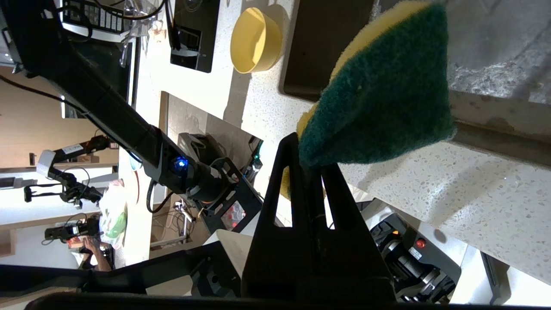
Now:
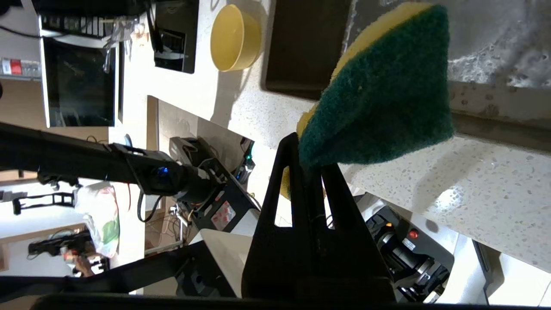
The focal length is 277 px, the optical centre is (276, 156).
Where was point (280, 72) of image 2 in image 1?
[300, 77]
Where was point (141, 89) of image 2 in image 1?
[155, 85]
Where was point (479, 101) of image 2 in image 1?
[496, 115]
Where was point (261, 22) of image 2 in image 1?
[283, 27]
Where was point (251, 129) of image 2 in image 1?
[267, 131]
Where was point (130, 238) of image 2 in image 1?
[136, 231]
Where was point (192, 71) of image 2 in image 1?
[208, 70]
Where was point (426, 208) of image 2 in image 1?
[444, 221]
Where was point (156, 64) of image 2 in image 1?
[172, 61]
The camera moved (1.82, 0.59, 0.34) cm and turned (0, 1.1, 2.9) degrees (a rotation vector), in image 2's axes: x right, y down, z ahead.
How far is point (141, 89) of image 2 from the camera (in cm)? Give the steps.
Match in image 1: (155, 85)
Lens distortion: small
Without the rotation = (155, 85) rotated by (0, -1.1, -2.9) degrees = (145, 91)
Parallax in x = 145 - 141 = 4 px, too small to triangulate
Depth by eye ≈ 110.6 cm
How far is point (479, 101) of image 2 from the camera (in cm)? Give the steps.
Match in image 1: (496, 115)
Lens distortion: small
Without the rotation = (496, 115) rotated by (0, -1.1, -2.9) degrees = (485, 105)
Parallax in x = 485 - 479 = 6 px, too small to triangulate
Depth by eye ≈ 43.1 cm
